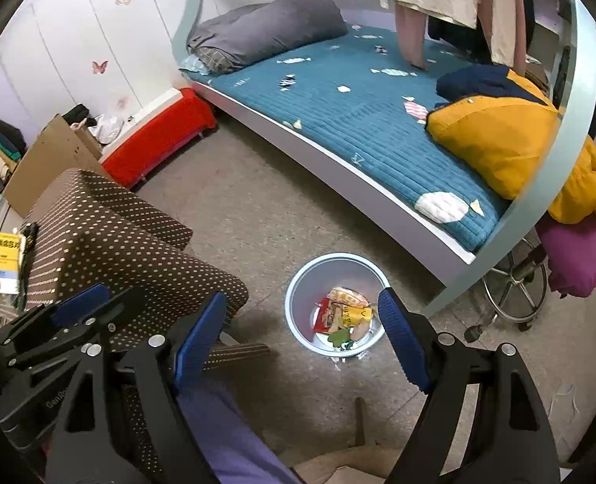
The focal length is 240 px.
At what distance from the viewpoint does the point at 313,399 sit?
64.2 centimetres

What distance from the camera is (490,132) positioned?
0.945 ft

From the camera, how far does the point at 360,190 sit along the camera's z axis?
21.33 inches

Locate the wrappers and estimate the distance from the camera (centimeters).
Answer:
(347, 312), 71.3 centimeters

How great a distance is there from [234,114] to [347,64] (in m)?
0.549

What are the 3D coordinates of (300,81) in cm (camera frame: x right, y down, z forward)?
(0.8, -60.2, 75.5)

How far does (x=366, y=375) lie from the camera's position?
64.3cm

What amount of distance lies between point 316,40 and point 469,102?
3.685 feet

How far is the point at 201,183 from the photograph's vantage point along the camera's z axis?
1224 millimetres

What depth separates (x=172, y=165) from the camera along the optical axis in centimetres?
138.8

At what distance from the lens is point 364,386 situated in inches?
24.72

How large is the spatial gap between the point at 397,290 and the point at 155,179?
154.9 cm

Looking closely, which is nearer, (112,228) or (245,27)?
(112,228)

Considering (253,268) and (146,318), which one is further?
(253,268)

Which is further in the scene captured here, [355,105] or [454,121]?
[355,105]

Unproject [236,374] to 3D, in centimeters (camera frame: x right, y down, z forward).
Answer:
(-21.3, 46.2, 72.6)

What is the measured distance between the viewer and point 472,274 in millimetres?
346

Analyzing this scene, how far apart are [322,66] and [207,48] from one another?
64.2 cm
